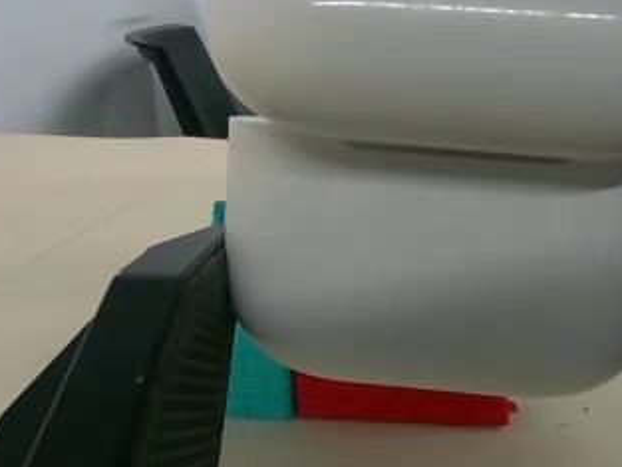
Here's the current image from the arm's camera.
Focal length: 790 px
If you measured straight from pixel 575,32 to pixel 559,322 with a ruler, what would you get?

Around 3.1 centimeters.

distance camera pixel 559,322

Around 8.1 centimeters.

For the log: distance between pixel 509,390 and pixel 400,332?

Around 1.5 centimeters.

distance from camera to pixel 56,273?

Around 46.0 centimeters.

